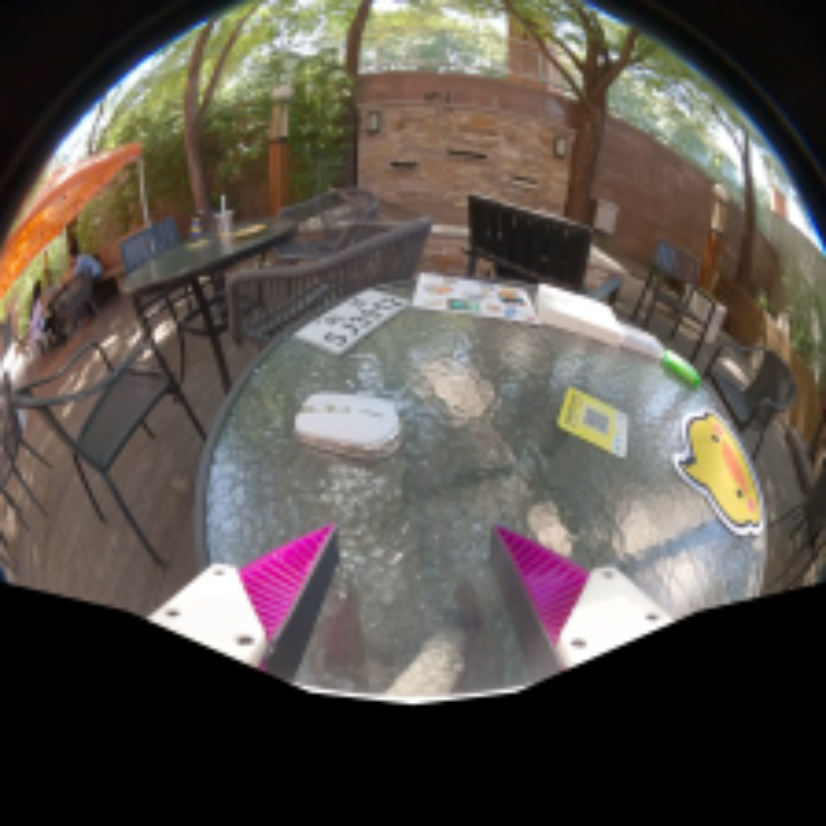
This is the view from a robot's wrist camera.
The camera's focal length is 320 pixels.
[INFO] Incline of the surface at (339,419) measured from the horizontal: 8°
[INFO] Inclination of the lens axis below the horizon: 44°
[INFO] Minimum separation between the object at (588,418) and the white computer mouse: 17.4 centimetres
